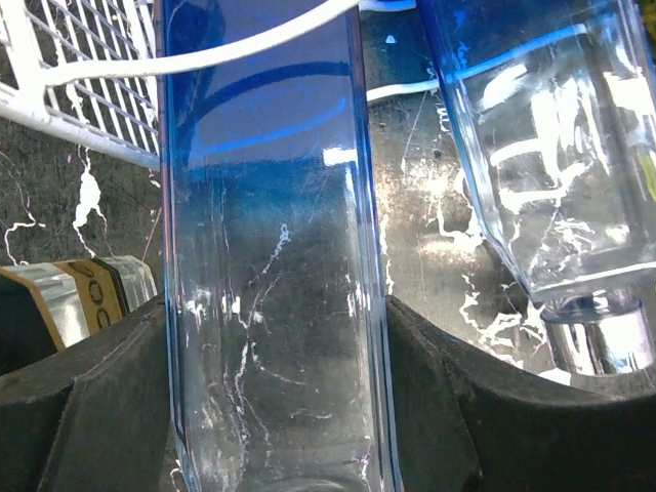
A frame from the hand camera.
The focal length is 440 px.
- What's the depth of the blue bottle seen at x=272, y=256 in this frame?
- I'd say 121 mm.
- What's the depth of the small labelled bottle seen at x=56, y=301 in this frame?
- I'd say 128 mm.
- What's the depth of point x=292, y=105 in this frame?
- I'd say 131 mm.
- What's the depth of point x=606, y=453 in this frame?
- I'd say 48 mm.
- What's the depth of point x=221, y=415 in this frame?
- I'd say 113 mm.
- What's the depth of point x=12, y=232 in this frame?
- I'd say 212 mm.
